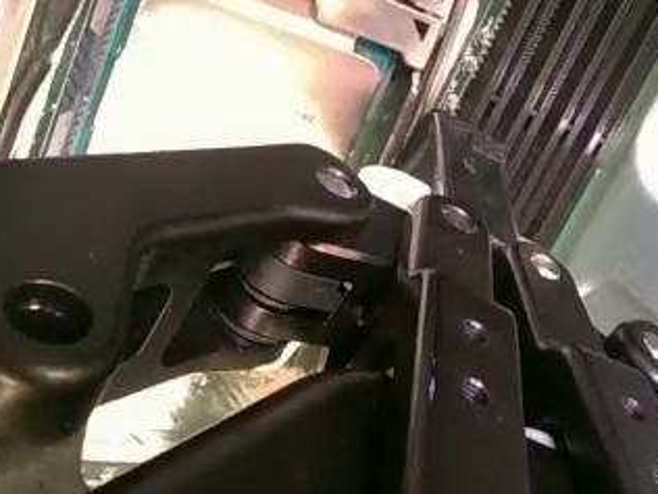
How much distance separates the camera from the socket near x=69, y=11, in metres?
Looks like 0.122 m.
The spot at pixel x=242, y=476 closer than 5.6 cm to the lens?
no
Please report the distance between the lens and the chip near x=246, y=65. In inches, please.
That's 5.2 in.
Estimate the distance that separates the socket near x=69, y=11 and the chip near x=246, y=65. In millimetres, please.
approx 27 mm
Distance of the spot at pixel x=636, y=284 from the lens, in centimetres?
Close to 17.4 cm.
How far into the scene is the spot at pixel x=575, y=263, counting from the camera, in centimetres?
Around 18.6 cm.
